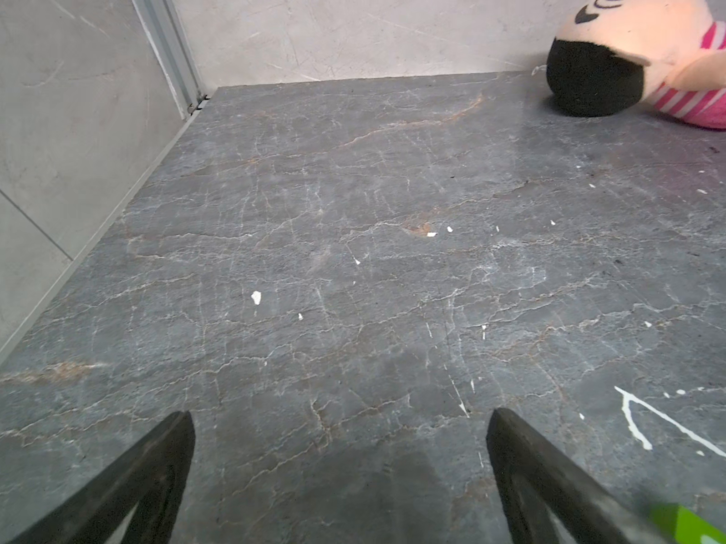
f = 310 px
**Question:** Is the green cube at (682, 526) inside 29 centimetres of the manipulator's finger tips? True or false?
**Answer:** true

